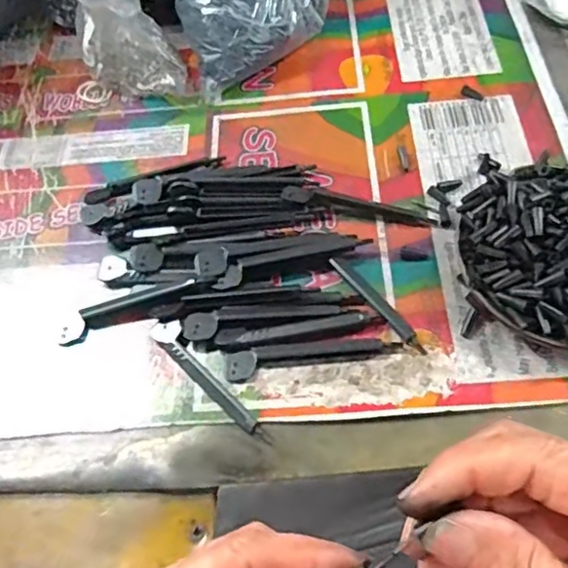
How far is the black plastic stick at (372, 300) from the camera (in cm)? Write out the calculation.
Opposite edges: (334, 258), (425, 353)
True size ≈ 7.2 cm
Apparent size = √((425 - 334)² + (353 - 258)²) = 132 px
Focal length ≈ 590 px
Distance from the camera = focal length · true size / apparent size = 590 · 7.2 / 132 = 32.2 cm
